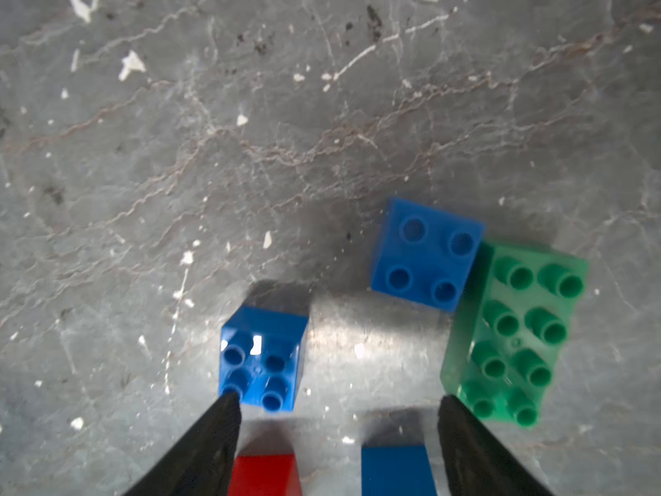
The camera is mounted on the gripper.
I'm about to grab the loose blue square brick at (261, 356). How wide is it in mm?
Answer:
About 31 mm.
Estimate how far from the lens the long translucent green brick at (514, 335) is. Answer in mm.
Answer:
About 101 mm.
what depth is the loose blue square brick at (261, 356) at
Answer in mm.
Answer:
About 108 mm.
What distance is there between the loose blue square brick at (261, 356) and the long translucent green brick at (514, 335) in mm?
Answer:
About 95 mm.
